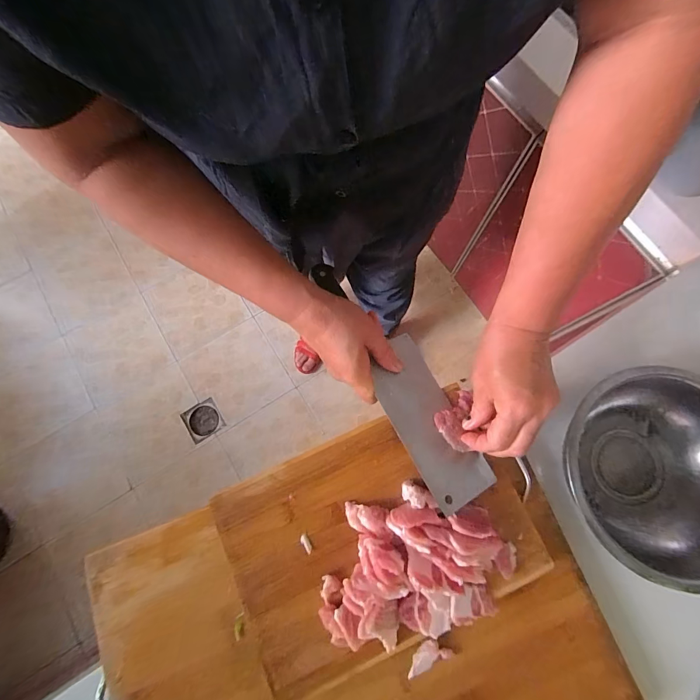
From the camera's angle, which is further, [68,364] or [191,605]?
[68,364]

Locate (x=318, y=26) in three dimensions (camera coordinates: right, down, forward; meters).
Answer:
(-0.016, -0.162, 0.181)

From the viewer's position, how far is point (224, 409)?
115.9 centimetres

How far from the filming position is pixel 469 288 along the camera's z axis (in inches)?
42.82

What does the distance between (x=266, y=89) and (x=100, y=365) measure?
121.6cm

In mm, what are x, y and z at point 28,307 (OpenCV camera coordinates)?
(-1050, -140, 1182)

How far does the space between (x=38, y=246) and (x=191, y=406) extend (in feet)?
2.671

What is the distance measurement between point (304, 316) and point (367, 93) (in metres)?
0.181

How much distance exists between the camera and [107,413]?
3.600ft

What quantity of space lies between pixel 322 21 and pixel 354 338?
0.229 meters

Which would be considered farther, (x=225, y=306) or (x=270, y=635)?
(x=225, y=306)

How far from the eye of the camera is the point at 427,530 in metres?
0.323

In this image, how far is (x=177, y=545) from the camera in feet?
1.204

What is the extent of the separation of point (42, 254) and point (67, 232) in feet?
0.419

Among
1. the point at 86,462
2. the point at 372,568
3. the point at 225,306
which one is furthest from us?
the point at 225,306

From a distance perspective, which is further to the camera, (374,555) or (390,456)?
(390,456)

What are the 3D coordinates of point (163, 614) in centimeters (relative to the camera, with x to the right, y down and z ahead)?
(-18.0, 25.6, 35.0)

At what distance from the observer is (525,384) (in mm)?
303

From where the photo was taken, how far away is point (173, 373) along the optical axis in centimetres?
117.7

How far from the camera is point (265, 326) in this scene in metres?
1.220

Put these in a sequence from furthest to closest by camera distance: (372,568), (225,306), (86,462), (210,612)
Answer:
(225,306), (86,462), (210,612), (372,568)

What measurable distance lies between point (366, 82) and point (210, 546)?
0.416 m

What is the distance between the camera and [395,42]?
0.192 m
